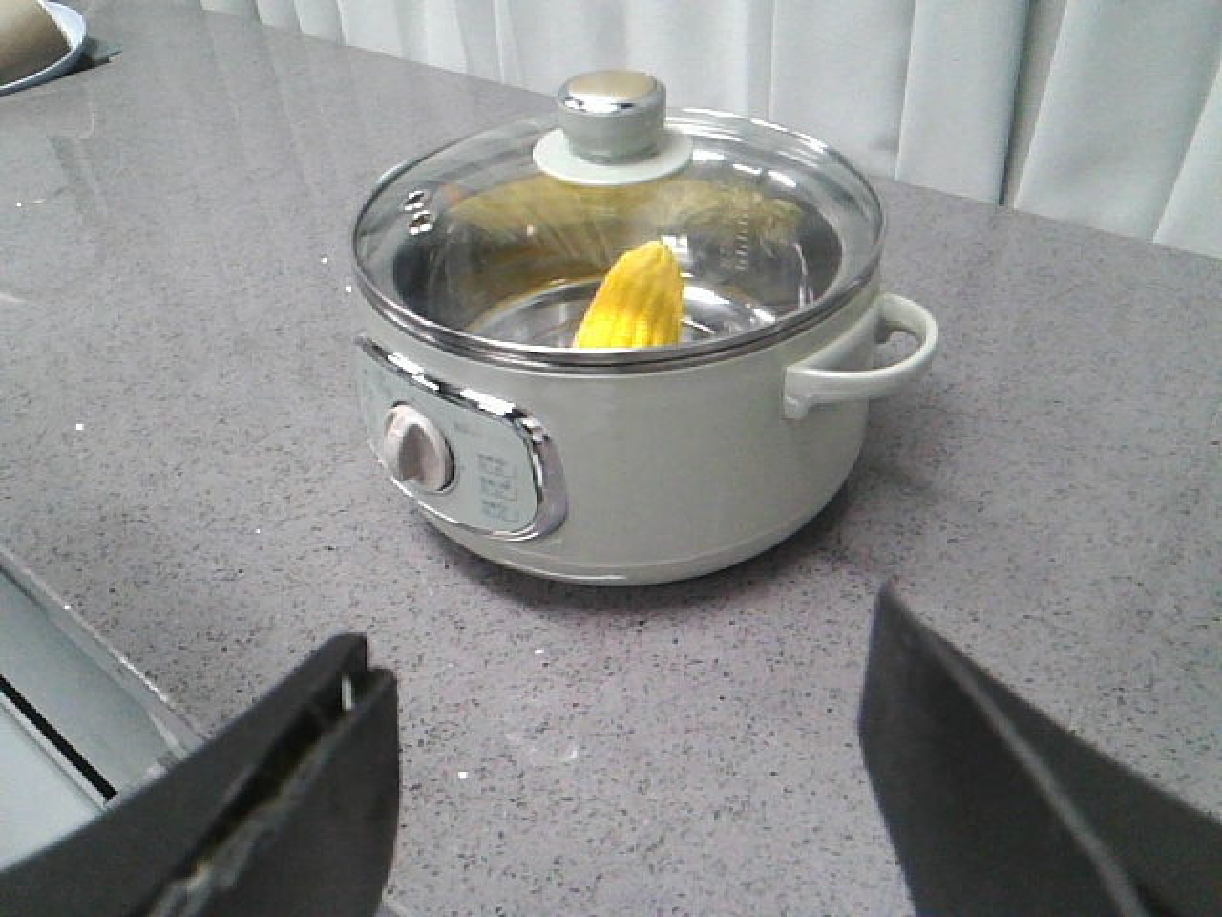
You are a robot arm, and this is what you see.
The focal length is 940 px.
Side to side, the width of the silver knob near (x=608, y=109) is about four centimetres.
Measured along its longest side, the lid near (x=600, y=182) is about twenty-four centimetres.
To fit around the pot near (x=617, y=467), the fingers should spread twenty-four centimetres.
